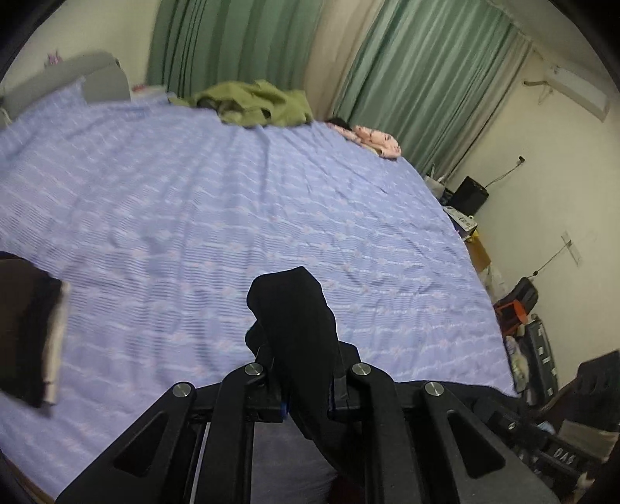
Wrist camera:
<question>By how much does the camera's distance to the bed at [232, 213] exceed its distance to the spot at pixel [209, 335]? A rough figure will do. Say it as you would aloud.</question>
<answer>seventeen centimetres</answer>
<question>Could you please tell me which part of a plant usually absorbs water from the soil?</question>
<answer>The roots usually absorb water from the soil.</answer>
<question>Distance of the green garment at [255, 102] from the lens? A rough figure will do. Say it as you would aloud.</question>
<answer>ninety centimetres</answer>
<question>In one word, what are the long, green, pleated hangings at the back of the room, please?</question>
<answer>Curtains</answer>
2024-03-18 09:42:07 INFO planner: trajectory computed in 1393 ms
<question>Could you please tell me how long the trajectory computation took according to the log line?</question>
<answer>The trajectory computation took 1393 ms.</answer>
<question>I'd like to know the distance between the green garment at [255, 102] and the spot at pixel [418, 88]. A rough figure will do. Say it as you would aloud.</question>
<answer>one hundred sixty-two centimetres</answer>
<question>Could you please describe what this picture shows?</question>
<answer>A black gripper holds a piece of dark fabric over a large bed with a blue patterned sheet, with green curtains and assorted belongings in the background.</answer>
